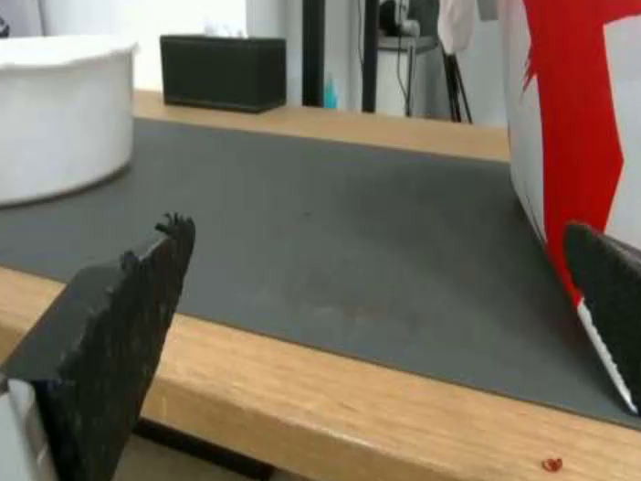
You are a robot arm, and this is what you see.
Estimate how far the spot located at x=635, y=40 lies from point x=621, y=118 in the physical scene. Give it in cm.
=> Approximately 2.6 centimetres.
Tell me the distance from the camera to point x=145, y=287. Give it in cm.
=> Approximately 10.1 centimetres.
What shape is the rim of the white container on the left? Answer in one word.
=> Round
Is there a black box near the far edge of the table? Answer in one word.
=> Yes
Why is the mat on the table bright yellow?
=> The mat on the table is dark grey, not bright yellow.
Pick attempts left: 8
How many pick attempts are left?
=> 8 pick attempts
